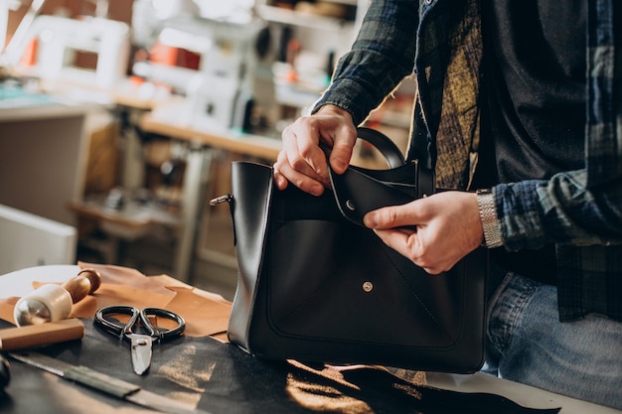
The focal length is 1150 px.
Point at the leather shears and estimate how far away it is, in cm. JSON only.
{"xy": [140, 330], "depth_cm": 140.9}
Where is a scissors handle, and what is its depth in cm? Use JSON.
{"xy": [143, 320], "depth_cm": 141.4}
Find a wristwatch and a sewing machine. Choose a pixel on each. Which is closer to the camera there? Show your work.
Wristwatch: pixel (489, 217), depth ≈ 136.5 cm
Sewing machine: pixel (211, 70), depth ≈ 344.0 cm
Compare the depths: 136.5 < 344.0
Closer to the camera: wristwatch
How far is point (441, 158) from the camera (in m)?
1.59
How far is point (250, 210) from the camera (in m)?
1.40
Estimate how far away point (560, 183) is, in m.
1.35
